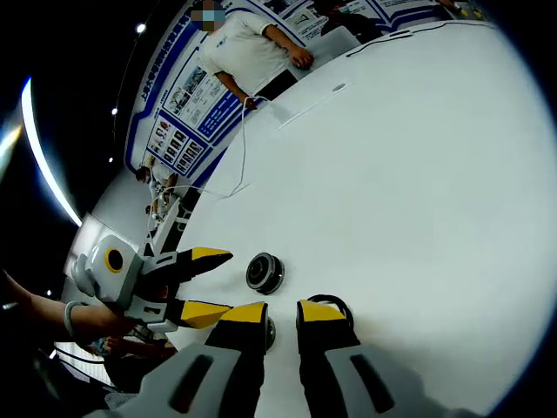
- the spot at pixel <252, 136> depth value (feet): 2
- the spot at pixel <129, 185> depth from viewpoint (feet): 10
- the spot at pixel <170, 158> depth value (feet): 10
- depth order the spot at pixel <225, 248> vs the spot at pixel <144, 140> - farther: spot at pixel <144, 140>
